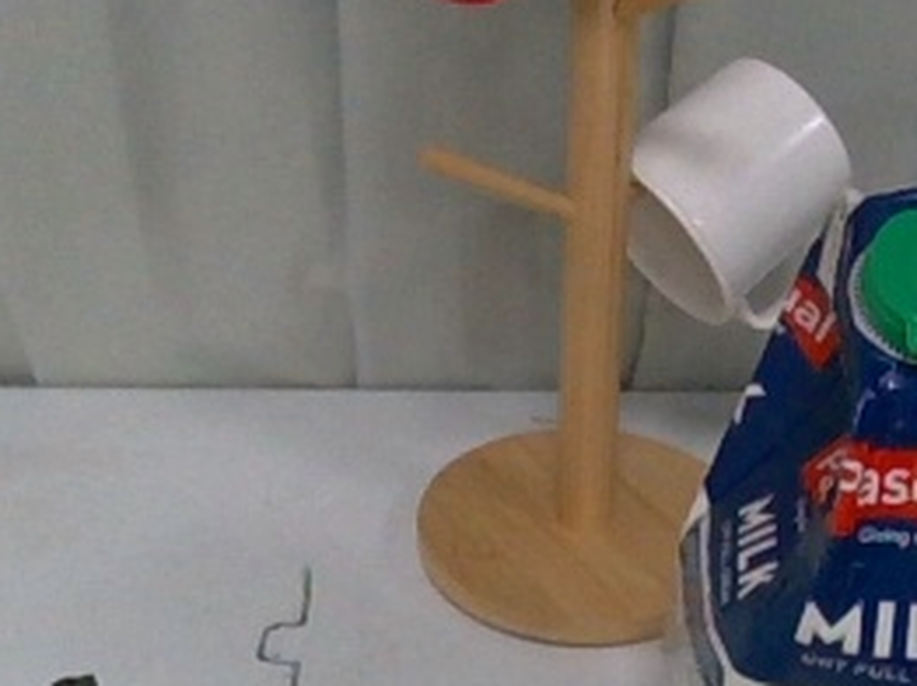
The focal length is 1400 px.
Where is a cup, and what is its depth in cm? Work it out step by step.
Location: (743, 169)
Edge pixels: (666, 296), (792, 82)
Apparent span = sqrt((792 - 666)^2 + (296 - 82)^2) = 248 px
True span ≈ 8.5 cm
Distance = focal length * true span / apparent span = 1400 * 8.5 / 248 = 48.0 cm
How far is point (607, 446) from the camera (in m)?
0.509
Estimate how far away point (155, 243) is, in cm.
57.2
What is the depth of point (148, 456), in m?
0.586
